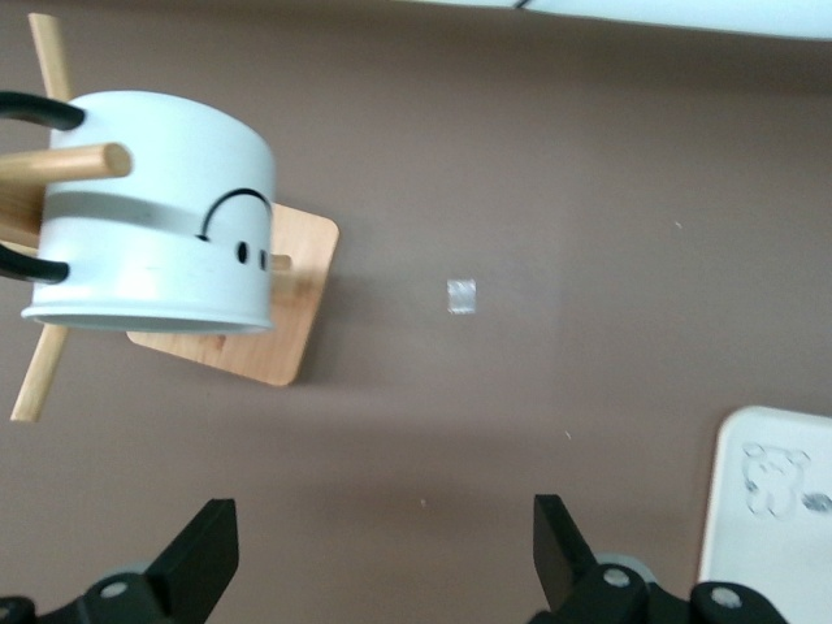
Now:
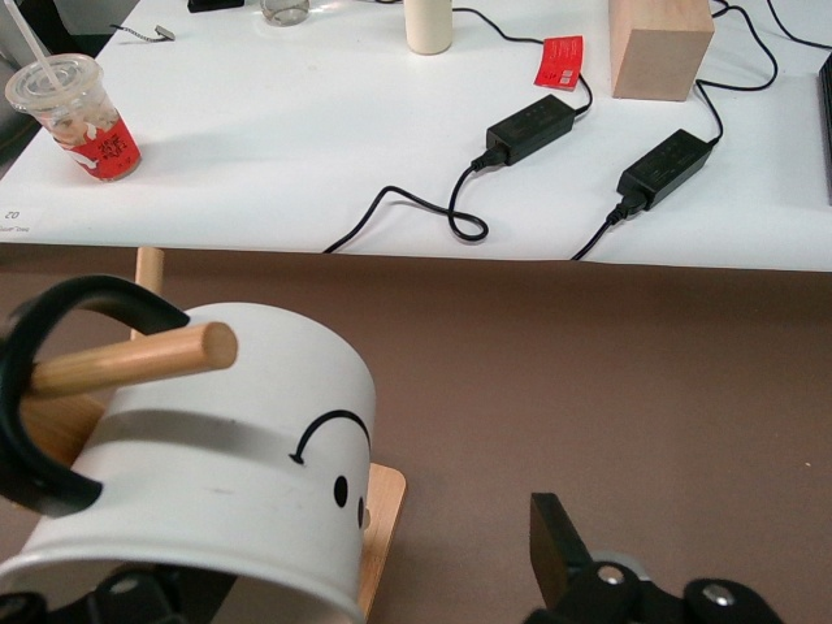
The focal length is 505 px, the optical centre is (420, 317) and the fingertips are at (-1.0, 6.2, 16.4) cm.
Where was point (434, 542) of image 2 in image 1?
[363, 277]
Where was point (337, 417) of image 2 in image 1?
[236, 195]
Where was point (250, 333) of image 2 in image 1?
[151, 127]
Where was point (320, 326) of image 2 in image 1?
[212, 111]
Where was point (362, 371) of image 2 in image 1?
[258, 148]
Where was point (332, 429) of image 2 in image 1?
[233, 205]
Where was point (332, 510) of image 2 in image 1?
[237, 268]
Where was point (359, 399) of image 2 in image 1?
[257, 175]
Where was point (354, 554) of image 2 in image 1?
[259, 293]
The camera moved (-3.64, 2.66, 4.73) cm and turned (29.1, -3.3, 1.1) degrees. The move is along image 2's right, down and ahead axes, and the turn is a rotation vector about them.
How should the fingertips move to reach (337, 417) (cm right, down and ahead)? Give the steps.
In image 1: (236, 195)
Lens distortion: small
Corrected for the turn = (236, 195) rotated by (-29.1, 3.3, -1.1) degrees = (267, 460)
Parallax in x = 267 − 337 = -70 px
Pixels from centre = 267 − 420 = -153 px
Depth = (focal length × move right − pixels from centre × move ahead) / parallax = (505 × (-3.64) − (-153) × 4.73) / (-70) = (-1838.2 − (-723.69)) / (-70) = -1114.51 / (-70) = 15.9 cm
Right of the camera = (x − centre x) × depth / focal length = (337 − 420) × 15.9 / 505 = -2.6 cm
Down from the camera = (y − centre y) × depth / focal length = (417 − 317) × 15.9 / 505 = 3.1 cm
Offset = (right, down, depth) − fingertips = (-2.6, 3.1, 15.9) − (-1.0, 6.2, 16.4) = (-1.6, -3.1, -0.5) cm
Is that point where the fingertips would close? no
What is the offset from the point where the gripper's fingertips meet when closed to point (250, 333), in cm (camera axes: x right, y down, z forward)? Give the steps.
In image 1: (151, 127)
Lens distortion: small
Corrected for the turn = (151, 127) rotated by (-29.1, 3.3, -1.1) degrees = (199, 398)
Parallax in y = 398 − 333 = 65 px
Pixels from centre = 398 − 317 = 81 px
Depth = (focal length × move down − pixels from centre × move ahead) / parallax = (505 × 2.66 − 81 × 4.73) / 65 = (1343.3 − 383.13) / 65 = 960.17 / 65 = 14.8 cm
Right of the camera = (x − centre x) × depth / focal length = (250 − 420) × 14.8 / 505 = -5.0 cm
Down from the camera = (y − centre y) × depth / focal length = (333 − 317) × 14.8 / 505 = 0.5 cm
Offset = (right, down, depth) − fingertips = (-5.0, 0.5, 14.8) − (-1.0, 6.2, 16.4) = (-4.0, -5.7, -1.6) cm
Is that point where the fingertips would close? no
